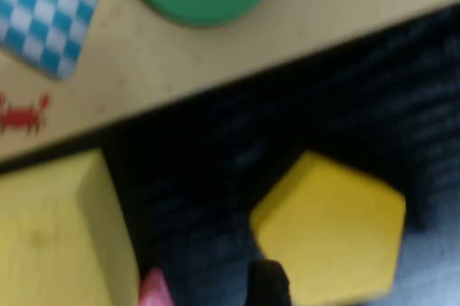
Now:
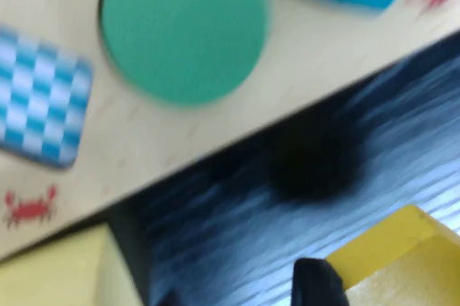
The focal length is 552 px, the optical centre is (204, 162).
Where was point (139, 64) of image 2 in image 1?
out of view
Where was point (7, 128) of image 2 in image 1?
[10, 29]
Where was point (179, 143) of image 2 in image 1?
[182, 70]
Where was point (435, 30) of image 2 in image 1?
out of view
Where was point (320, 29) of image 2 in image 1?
out of view
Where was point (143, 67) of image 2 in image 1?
out of view
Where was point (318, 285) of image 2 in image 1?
on the gripper
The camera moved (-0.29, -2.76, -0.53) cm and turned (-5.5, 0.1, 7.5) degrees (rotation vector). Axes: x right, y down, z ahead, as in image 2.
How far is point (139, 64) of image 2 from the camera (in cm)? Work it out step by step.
Match in image 1: out of view, so can't triangulate
Estimated depth: about 11.4 cm
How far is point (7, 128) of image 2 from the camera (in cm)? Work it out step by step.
Match in image 1: (10, 29)
Lens distortion: small
Without the rotation = (10, 29) rotated by (5.5, -0.1, -7.5) degrees = (-16, -1)
Parallax in y = -1 - 128 = -129 px
Pixels from centre = -1 - 162 = -163 px
Depth = (focal length * move down - pixels from centre * move ahead) / parallax = (552 * (-2.76) - (-163) * (-0.53)) / (-129) = (-1523.52 - 86.39) / (-129) = -1609.91 / (-129) = 12.5 cm
